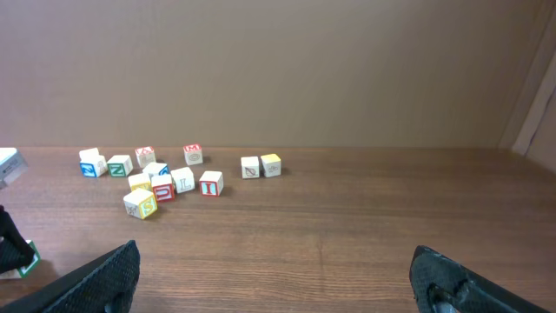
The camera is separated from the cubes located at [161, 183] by 17.1 inches.
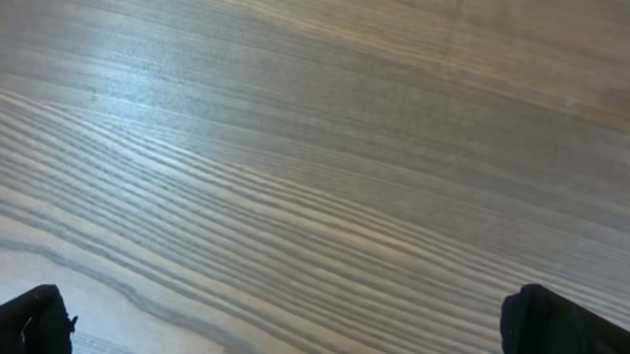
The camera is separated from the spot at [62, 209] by 13.4 inches.
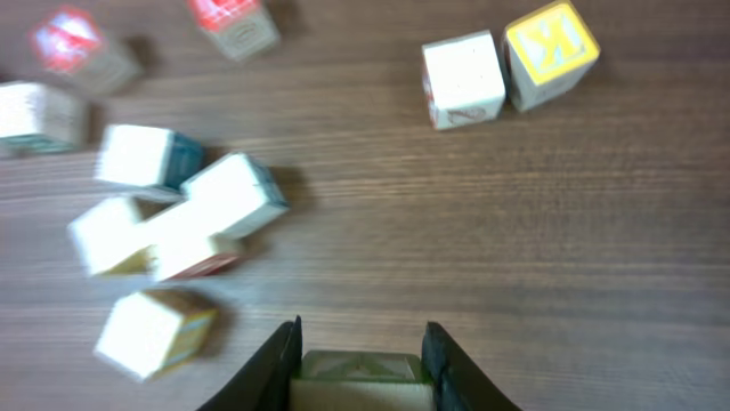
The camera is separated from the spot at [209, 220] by 6.9 inches.
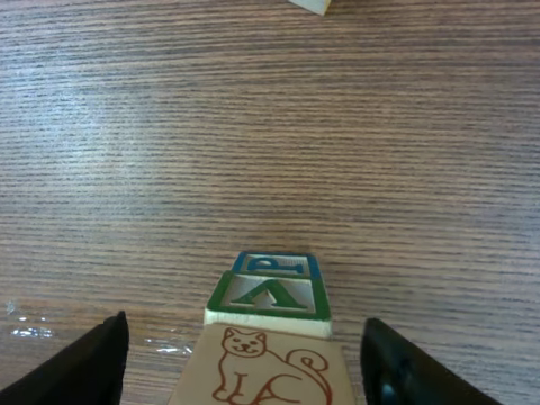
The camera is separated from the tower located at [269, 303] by 3.7 inches.
